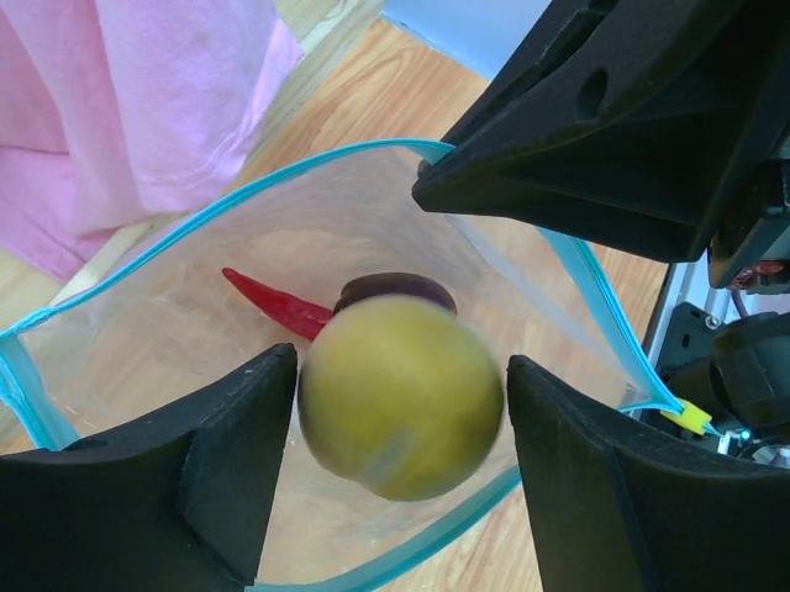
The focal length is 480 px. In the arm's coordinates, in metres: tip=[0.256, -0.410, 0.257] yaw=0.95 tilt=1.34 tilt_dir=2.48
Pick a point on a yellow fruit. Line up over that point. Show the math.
Yellow fruit: pixel (403, 395)
Spot straight below the gripper: (400, 360)
Offset right in the image ≈ -0.002 m
Offset up in the image ≈ -0.018 m
Image right, in the arm's axes = (cos(yaw), sin(yaw)) = (cos(0.95), sin(0.95)) = (0.582, 0.813)
Image up, in the arm's axes = (-sin(yaw), cos(yaw)) = (-0.813, 0.582)
Move = offset right · image right + offset up · image up = -0.002 · (0.582, 0.813) + (-0.018) · (-0.813, 0.582) = (0.013, -0.012) m
Goal = tip + move = (0.256, -0.410) + (0.013, -0.012) = (0.269, -0.422) m
Length of the move = √(0.013² + (-0.012)²) = 0.018 m
Lined up before moving (within 0.02 m)? 0.018 < 0.02, so yes
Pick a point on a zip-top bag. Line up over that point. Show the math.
Zip-top bag: pixel (185, 321)
Spot straight below the gripper: (400, 360)
Offset right in the image ≈ -0.134 m
Offset up in the image ≈ 0.101 m
Image right, in the arm's axes = (cos(yaw), sin(yaw)) = (cos(0.95), sin(0.95)) = (0.582, 0.813)
Image up, in the arm's axes = (-sin(yaw), cos(yaw)) = (-0.813, 0.582)
Move = offset right · image right + offset up · image up = -0.134 · (0.582, 0.813) + 0.101 · (-0.813, 0.582) = (-0.160, -0.050) m
Goal = tip + move = (0.256, -0.410) + (-0.160, -0.050) = (0.096, -0.460) m
Length of the move = √((-0.160)² + (-0.050)²) = 0.168 m
Lined up before moving (within 0.02 m)? 0.168 ≥ 0.02, so no
